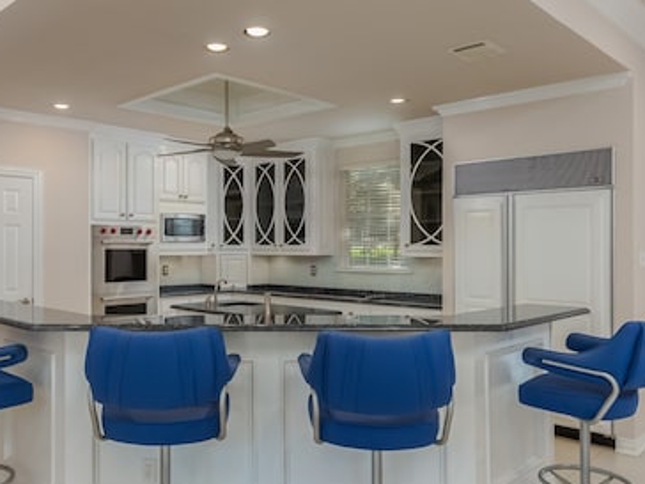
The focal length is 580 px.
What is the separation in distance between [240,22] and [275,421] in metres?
1.92

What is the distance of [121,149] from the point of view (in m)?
5.45

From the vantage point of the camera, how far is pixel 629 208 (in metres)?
4.02

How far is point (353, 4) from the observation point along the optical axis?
2.70 meters

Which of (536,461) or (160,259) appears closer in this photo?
(536,461)

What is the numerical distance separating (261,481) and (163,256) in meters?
4.02

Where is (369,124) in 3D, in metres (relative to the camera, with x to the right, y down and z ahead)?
(0.42, -1.08, 5.52)

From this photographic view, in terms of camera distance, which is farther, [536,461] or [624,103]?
[624,103]

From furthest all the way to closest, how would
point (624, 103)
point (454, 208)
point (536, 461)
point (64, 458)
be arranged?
point (454, 208) → point (624, 103) → point (536, 461) → point (64, 458)

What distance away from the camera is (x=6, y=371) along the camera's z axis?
111 inches

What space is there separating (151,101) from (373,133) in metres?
2.24

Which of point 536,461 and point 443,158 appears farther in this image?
point 443,158

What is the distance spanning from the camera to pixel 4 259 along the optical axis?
456 centimetres

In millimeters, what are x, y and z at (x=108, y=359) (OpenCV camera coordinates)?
(-774, 423, 2035)

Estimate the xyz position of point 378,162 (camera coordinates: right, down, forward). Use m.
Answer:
(0.54, -0.80, 5.98)

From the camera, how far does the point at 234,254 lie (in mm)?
6564

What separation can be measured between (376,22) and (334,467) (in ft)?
6.95

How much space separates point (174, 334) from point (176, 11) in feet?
5.13

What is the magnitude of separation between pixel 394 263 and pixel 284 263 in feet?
4.96

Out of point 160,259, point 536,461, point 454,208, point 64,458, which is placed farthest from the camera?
point 160,259

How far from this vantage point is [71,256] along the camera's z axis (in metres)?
5.03

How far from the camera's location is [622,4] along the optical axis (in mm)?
3668

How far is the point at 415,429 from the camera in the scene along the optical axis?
2.18m
